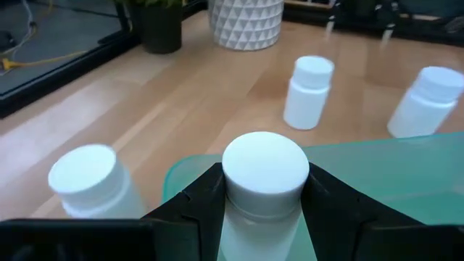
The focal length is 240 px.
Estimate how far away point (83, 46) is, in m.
2.351
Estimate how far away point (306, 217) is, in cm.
9.4
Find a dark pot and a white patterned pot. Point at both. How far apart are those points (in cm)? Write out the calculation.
Dark pot: pixel (156, 18), depth ≈ 34.2 cm
White patterned pot: pixel (245, 20), depth ≈ 36.6 cm
Gap in the image plane ≈ 13.1 cm
Depth gap = 36.6 - 34.2 = 2.4 cm
Distance = √(gap in the image plane² + depth gap²) = √(13.1² + 2.4²) = 13.3 cm
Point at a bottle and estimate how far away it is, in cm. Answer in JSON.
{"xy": [429, 101], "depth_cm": 21.0}
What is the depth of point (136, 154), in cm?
22.8
